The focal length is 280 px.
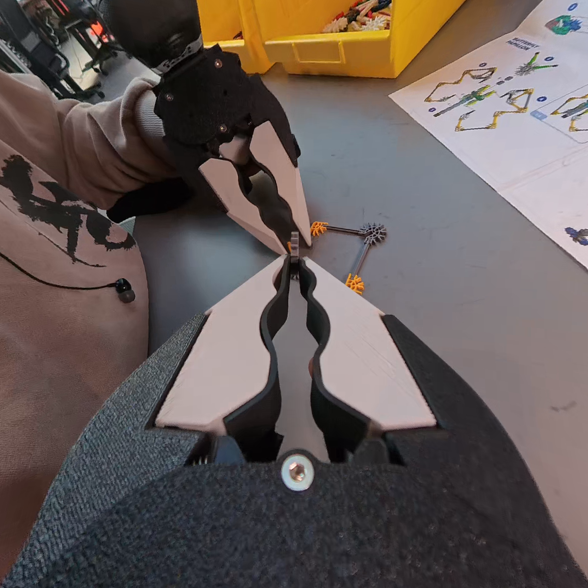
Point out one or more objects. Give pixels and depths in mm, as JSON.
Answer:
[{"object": "small grey connector", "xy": [294, 239], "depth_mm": 144}, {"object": "white instruction sheet", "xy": [546, 134], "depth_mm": 225}]

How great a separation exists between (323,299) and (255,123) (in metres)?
0.182

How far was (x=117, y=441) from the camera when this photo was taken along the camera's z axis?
0.061 metres

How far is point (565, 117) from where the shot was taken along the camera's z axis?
0.225 m

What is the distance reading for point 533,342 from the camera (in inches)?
6.39

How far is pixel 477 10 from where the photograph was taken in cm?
34.2

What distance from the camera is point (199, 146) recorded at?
222 mm

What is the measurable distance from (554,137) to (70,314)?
1.305 feet

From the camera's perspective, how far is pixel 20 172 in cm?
26.0

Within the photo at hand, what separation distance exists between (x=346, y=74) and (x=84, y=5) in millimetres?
4722

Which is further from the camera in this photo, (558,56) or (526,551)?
(558,56)

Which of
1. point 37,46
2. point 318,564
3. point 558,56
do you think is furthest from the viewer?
point 37,46

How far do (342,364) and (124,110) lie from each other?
0.340 meters

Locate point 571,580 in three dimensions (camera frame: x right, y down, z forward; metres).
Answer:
(0.042, 0.043, 0.043)

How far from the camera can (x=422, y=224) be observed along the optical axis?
0.225 m

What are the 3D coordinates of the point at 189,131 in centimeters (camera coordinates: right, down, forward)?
(-7.8, -12.3, 21.5)

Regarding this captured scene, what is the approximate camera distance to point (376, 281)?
0.704 ft

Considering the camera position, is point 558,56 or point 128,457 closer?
point 128,457
